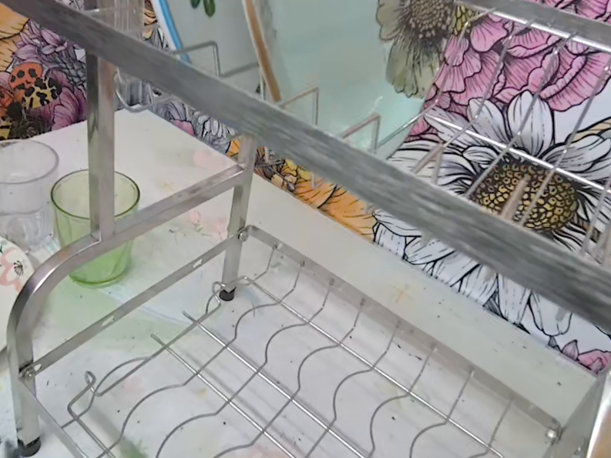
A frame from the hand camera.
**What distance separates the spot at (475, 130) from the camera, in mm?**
It's roughly 591 mm from the lens.

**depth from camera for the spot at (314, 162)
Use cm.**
It's roughly 13.7 cm from the lens.

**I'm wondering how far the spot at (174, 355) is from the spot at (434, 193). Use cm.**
About 40.0 cm.

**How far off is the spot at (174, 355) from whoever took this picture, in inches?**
That's 18.8 in.

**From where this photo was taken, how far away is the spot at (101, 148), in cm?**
Estimated at 30.7 cm.

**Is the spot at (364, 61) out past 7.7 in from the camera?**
yes

